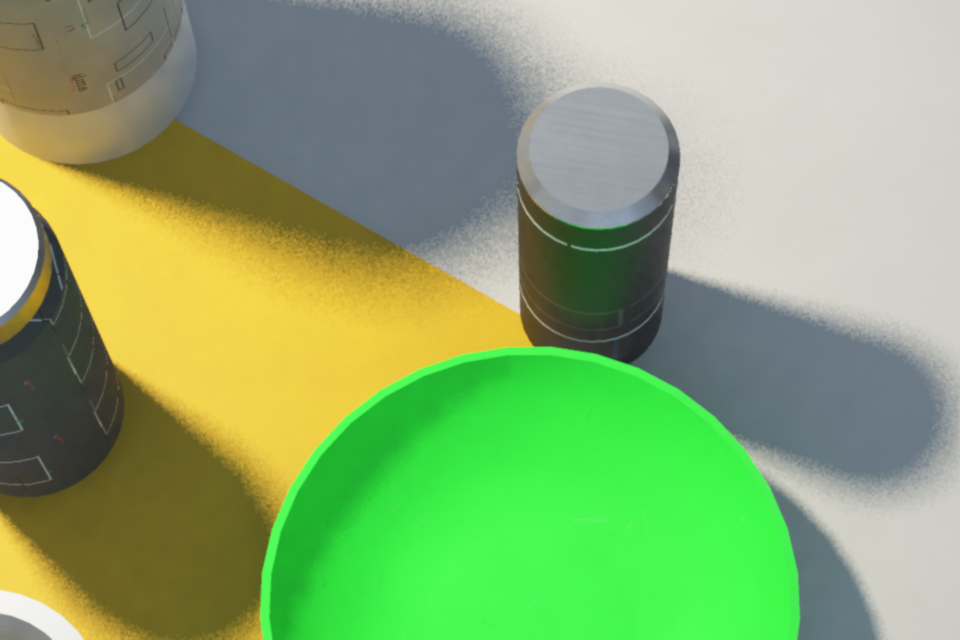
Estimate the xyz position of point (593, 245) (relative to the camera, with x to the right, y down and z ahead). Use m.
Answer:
(0.037, -0.024, 0.767)

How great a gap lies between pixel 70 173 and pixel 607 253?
246mm

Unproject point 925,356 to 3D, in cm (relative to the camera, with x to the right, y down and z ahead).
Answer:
(16.5, 1.4, 87.6)

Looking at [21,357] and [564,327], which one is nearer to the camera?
[21,357]

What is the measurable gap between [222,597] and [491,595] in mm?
96

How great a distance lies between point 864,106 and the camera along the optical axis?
3.011 feet

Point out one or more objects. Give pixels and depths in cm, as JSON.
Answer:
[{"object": "can", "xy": [595, 219], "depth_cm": 75.4}]

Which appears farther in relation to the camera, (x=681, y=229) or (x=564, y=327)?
(x=681, y=229)

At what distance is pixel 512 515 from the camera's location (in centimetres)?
85.0

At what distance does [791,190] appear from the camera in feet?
2.967

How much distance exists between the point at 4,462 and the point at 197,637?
0.092 meters

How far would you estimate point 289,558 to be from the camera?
0.813 m

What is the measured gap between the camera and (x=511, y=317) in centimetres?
88.5

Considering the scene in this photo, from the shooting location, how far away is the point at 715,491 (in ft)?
2.719

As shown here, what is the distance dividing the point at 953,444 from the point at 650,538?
0.388ft

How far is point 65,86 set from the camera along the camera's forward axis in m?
0.858

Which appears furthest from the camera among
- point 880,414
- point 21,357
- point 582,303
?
point 880,414

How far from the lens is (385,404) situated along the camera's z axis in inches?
32.64
